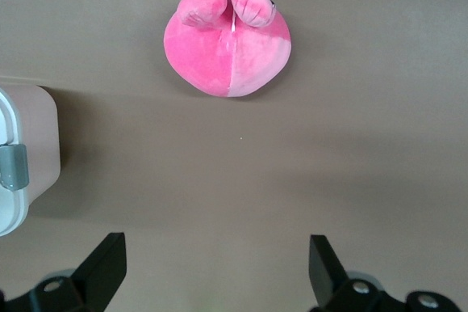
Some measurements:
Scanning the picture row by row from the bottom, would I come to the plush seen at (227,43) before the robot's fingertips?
no
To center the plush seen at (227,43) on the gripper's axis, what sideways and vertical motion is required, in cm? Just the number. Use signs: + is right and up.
[-0.4, 14.0]
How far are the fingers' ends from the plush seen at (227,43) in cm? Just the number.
28.2
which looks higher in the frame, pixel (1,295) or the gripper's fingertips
the gripper's fingertips
